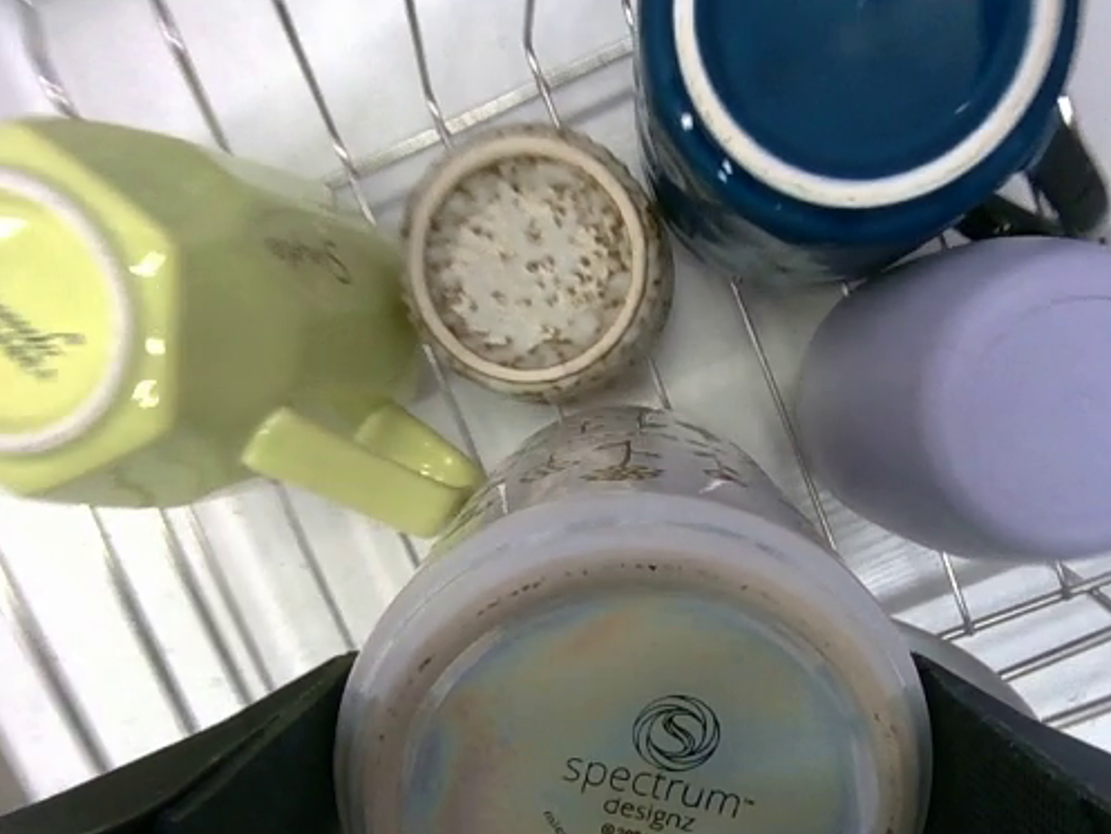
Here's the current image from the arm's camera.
If the navy mug swapped spots with whatever lies at the centre of the frame, would the navy mug head left or right?
1) right
2) left
2) left

If you swept your gaze across the photo from one side edge to the other, which edge, left or right, should you start from to reach the navy mug as early as possible?
1) left
2) right
2) right

